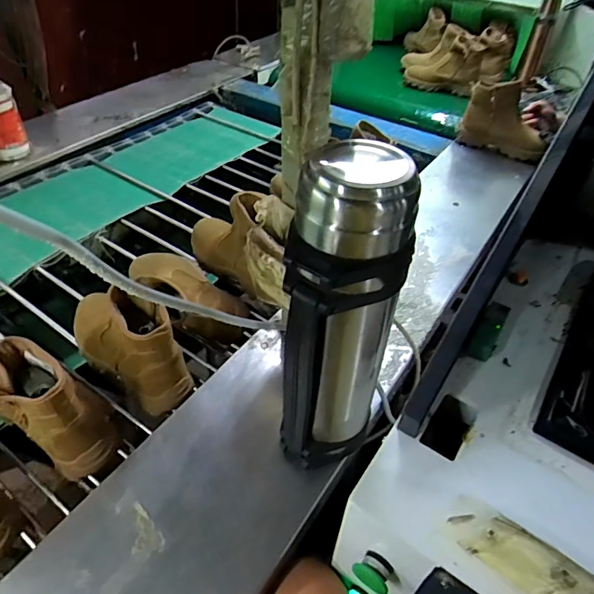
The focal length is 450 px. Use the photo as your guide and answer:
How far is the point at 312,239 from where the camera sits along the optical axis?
38.1 cm

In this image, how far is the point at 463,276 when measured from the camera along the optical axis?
863mm

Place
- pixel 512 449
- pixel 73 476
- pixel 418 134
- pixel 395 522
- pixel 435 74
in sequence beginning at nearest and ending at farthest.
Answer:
pixel 395 522 → pixel 512 449 → pixel 73 476 → pixel 418 134 → pixel 435 74

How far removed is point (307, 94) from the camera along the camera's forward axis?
18.69 inches

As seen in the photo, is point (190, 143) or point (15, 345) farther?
point (190, 143)

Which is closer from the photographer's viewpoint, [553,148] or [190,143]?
[553,148]

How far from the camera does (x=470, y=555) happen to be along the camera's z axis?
39.0 centimetres

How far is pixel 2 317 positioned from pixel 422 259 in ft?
3.479

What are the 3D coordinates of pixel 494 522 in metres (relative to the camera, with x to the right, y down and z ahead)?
(0.182, 0.208, 0.412)

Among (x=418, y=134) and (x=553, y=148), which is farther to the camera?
(x=418, y=134)

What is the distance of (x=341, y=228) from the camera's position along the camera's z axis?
0.372 metres

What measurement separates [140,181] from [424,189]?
717 mm

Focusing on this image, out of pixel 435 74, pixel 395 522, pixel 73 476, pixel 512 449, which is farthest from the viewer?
pixel 435 74

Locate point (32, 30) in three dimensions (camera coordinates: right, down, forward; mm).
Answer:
(-698, -703, 1181)

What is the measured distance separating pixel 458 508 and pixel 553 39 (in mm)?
1945

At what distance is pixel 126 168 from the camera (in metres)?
1.198

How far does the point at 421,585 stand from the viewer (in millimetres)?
421

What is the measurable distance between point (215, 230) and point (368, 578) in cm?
65.9

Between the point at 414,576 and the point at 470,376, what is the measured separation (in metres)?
0.220

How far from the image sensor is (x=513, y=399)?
50.6cm

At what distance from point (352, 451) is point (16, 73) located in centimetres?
134.8

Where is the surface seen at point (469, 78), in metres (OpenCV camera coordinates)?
(0.617, -0.784, 1.604)

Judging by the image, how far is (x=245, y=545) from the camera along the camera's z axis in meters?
0.526
